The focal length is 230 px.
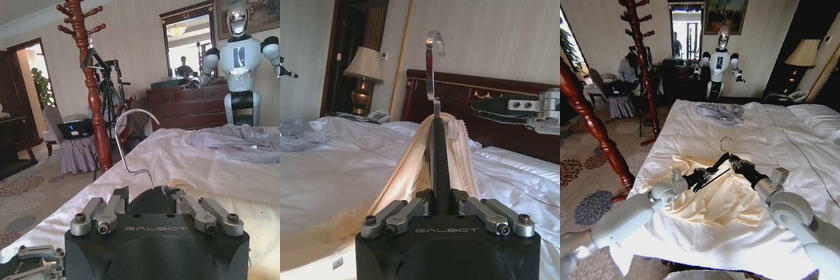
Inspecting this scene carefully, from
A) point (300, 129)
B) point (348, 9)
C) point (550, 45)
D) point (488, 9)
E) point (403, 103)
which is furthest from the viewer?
point (348, 9)

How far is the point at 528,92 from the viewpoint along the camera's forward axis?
1.642 meters

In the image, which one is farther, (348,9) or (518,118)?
(348,9)

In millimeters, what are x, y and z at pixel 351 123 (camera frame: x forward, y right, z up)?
(1491, -435, 107)

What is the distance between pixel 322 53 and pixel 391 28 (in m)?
1.349

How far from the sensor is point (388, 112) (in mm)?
2628

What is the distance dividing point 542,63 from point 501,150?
0.713m

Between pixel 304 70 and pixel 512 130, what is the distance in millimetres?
2952

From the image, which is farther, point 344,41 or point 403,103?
point 344,41

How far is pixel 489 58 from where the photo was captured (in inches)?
74.47

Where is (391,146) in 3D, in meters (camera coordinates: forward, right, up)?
(1.122, -0.139, -0.033)

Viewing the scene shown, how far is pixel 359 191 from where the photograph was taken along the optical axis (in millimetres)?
667

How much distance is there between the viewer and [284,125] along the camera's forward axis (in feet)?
3.631

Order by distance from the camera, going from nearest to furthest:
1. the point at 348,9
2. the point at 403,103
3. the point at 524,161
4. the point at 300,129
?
the point at 300,129
the point at 524,161
the point at 403,103
the point at 348,9

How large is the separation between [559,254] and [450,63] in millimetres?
1867

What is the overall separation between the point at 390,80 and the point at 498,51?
1240 mm

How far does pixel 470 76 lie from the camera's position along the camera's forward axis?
1.928 m

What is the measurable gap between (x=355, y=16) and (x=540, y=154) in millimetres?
3223

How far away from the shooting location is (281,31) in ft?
9.752

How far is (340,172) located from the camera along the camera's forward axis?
0.779 m

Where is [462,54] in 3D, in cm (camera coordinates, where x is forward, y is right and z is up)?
(204.7, 38.4, 76.4)

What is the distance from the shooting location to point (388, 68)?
264.7cm

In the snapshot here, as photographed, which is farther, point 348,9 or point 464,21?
point 348,9
